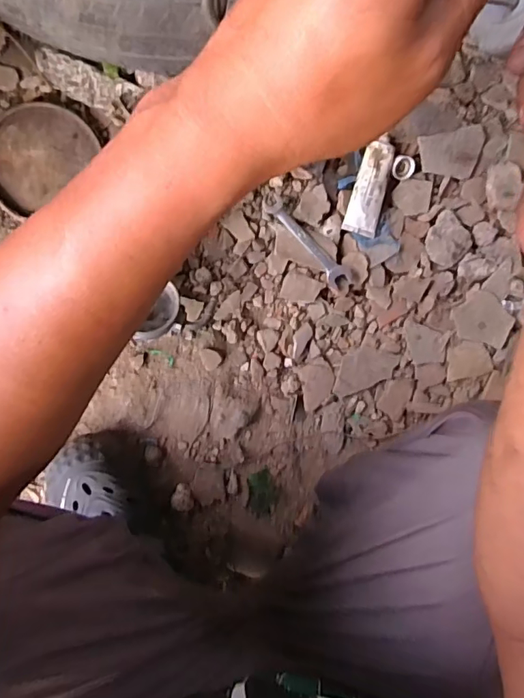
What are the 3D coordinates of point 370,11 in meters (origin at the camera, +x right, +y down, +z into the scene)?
(0.031, -0.096, 0.141)

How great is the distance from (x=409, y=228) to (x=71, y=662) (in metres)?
0.59

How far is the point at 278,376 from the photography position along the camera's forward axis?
670 mm

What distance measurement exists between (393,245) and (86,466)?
47.3 centimetres

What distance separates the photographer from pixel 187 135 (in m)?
0.16

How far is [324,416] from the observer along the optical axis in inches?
26.78

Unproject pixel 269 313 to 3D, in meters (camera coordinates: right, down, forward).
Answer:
(0.010, -0.047, 0.660)

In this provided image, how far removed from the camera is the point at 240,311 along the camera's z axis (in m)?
0.65

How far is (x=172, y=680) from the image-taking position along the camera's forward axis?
338 mm

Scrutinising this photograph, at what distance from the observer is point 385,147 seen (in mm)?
622

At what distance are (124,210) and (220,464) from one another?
545 millimetres

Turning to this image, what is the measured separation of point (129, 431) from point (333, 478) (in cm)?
33.4

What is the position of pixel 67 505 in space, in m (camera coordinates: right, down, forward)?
(-0.231, 0.186, 0.591)

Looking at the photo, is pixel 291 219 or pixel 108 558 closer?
pixel 108 558

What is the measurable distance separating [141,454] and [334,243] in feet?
1.23

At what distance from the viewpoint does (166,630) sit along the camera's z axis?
347 mm

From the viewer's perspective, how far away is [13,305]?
6.90 inches

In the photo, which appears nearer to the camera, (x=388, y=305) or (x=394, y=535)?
(x=394, y=535)

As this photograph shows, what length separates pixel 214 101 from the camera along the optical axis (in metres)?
0.16

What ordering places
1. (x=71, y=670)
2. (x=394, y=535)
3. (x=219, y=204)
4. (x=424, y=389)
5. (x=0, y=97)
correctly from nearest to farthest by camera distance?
(x=219, y=204) < (x=71, y=670) < (x=394, y=535) < (x=0, y=97) < (x=424, y=389)

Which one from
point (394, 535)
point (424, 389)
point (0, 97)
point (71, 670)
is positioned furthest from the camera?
point (424, 389)

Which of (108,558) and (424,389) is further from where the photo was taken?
(424,389)

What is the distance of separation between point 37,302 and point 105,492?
469mm
